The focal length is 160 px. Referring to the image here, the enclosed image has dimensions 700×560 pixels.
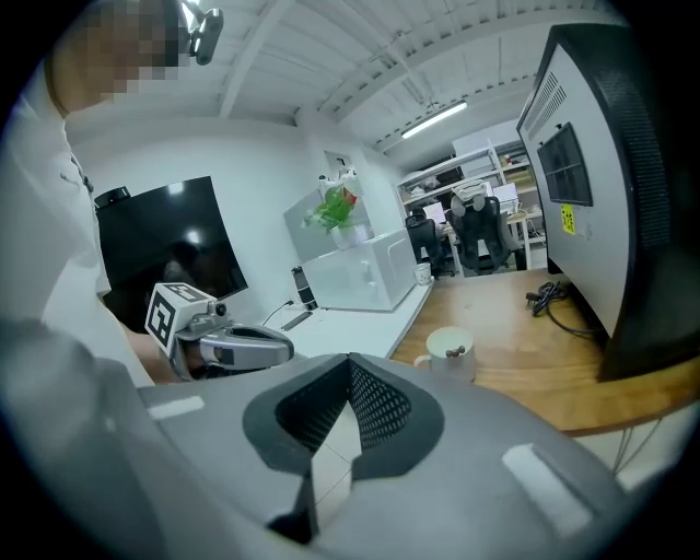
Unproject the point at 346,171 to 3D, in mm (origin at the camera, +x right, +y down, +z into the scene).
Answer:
(-68, -1366, 1973)

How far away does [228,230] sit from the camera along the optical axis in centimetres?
107.1

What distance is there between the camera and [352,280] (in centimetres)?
61.6

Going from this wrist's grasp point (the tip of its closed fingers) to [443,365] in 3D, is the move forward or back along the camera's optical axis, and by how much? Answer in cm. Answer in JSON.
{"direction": "forward", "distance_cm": 12.7}

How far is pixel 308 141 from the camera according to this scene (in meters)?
1.65

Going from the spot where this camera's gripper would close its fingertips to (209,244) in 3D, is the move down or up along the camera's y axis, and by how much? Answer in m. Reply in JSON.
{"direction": "up", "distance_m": 0.213}

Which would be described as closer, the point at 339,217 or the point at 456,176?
the point at 339,217

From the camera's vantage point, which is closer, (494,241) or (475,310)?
(475,310)

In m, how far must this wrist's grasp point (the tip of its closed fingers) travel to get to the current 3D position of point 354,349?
0.37

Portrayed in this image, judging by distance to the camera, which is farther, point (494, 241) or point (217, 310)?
point (494, 241)

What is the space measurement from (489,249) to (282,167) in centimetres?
219.2

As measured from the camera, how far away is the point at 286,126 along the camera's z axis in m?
1.50

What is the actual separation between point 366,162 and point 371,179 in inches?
16.80

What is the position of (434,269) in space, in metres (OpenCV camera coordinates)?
(1.376, -0.084, 2.558)

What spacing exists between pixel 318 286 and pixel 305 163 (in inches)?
64.28

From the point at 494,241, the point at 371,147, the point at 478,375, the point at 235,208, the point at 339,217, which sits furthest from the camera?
the point at 371,147

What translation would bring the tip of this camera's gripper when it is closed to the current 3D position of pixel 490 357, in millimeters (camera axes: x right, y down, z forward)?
(296, 118, 155)

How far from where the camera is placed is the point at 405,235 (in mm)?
679

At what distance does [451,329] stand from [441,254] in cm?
236.3

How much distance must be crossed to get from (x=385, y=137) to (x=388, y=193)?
1.32 meters

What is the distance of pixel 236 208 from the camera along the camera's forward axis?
1.12 meters

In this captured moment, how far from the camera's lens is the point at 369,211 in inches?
89.45

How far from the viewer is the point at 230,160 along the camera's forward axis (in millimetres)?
1073

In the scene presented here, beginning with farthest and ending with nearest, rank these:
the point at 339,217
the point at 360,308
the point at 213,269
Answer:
the point at 213,269
the point at 360,308
the point at 339,217

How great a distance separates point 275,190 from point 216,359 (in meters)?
1.61

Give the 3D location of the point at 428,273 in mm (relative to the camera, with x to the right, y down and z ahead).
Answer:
(316, -3, 645)

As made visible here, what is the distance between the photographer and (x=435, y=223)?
90.92 inches
